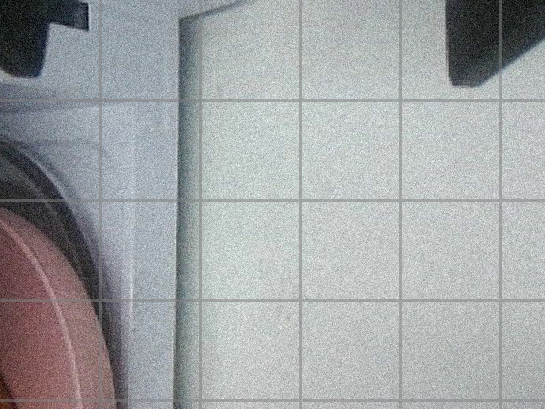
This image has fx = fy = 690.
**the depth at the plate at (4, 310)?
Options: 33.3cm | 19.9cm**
33.3cm

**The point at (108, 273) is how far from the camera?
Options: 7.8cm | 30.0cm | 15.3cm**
30.0cm

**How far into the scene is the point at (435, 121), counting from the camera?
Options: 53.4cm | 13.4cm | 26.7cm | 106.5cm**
26.7cm

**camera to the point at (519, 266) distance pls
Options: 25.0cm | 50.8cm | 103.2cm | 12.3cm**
25.0cm

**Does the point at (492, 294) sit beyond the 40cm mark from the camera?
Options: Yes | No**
No

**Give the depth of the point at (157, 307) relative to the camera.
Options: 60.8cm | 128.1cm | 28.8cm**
28.8cm

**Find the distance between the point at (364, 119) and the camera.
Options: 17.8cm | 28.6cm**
28.6cm

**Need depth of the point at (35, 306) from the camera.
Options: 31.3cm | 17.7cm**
31.3cm

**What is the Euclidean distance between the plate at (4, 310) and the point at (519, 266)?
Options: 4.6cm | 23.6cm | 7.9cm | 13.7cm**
23.6cm

